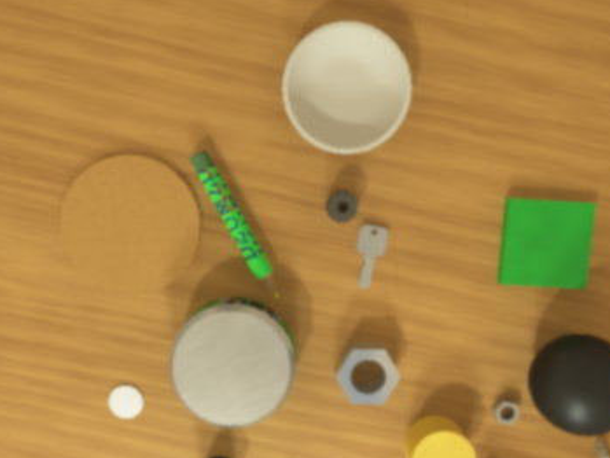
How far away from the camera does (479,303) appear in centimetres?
42.0

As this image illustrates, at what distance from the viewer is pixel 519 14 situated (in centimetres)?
40.5

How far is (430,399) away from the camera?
16.72 inches

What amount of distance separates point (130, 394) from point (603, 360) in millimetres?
317

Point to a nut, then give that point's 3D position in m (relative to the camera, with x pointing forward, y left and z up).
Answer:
(371, 388), at (0.412, -0.047, -0.112)

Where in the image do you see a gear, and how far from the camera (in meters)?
(346,212), 0.395 meters

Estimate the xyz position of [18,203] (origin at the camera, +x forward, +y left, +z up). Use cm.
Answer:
(41.0, 19.8, 1.7)

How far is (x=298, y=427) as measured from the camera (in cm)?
42.5

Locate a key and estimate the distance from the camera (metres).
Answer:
[371, 250], 0.412 metres

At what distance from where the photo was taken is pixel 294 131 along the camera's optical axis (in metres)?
0.41

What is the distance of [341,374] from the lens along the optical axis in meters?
0.40

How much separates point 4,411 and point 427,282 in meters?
0.32

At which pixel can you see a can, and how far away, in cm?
(233, 362), 38.5 cm

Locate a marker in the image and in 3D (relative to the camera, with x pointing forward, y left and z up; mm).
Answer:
[235, 221], at (400, 47, 5)

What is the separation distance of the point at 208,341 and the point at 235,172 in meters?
0.12

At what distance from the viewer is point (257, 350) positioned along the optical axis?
0.38 metres

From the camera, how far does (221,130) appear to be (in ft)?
1.34

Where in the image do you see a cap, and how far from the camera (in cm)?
(439, 455), 39.8 cm

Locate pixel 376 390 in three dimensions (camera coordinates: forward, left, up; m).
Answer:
(0.405, -0.049, -0.112)
